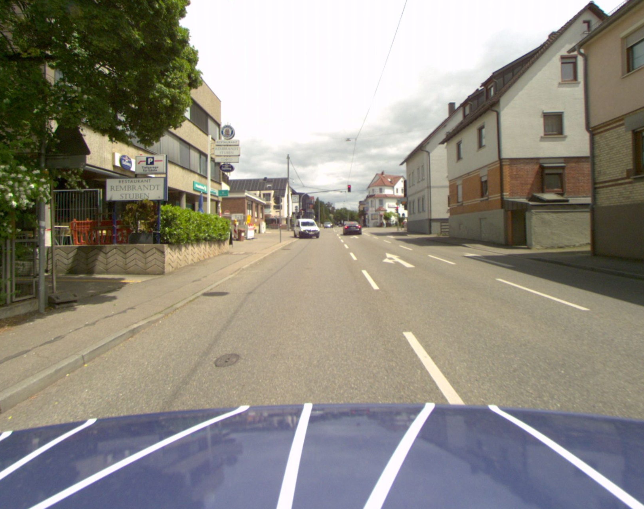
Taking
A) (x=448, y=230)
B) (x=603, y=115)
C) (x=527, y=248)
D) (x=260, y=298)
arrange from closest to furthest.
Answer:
1. (x=260, y=298)
2. (x=603, y=115)
3. (x=527, y=248)
4. (x=448, y=230)

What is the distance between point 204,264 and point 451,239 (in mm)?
16630

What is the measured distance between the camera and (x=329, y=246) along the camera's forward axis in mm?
21629

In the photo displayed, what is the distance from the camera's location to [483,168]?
846 inches

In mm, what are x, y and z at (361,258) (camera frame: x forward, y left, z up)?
(14878, -1588, -118)

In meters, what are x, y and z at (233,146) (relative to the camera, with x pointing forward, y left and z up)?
(16.23, 4.15, 5.01)

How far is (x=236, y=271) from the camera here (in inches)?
459

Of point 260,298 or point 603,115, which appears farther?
point 603,115

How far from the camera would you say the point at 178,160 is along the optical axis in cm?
1979

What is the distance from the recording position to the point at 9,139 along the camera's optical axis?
15.6 feet

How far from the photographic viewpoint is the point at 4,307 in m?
5.26

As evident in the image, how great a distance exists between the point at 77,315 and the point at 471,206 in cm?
2275

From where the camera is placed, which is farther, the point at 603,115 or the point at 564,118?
the point at 564,118

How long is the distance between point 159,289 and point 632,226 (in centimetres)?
1367

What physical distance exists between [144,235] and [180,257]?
54.0 inches

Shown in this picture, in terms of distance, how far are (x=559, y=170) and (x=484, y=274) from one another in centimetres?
1265

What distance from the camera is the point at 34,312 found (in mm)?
5716

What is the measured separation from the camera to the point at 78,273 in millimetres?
10445

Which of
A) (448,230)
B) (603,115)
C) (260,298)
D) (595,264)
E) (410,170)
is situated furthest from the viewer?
(410,170)

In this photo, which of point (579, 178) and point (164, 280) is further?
point (579, 178)

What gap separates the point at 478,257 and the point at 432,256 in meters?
1.72

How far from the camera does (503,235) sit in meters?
19.4

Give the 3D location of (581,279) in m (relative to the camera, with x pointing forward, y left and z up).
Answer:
(9.37, -6.46, -0.59)
